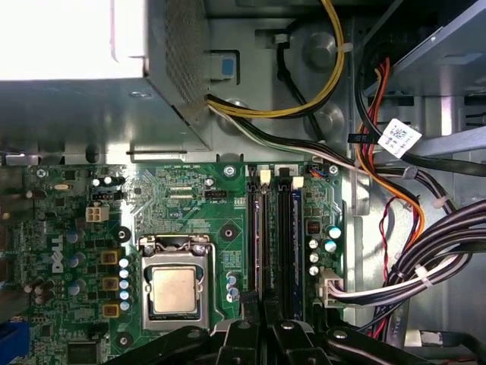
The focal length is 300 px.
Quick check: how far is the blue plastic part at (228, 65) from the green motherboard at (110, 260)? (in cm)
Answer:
16.1cm.
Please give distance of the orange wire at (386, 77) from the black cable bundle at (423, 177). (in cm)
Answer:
6.3cm.
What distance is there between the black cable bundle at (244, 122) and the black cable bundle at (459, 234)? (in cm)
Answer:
13.5cm.
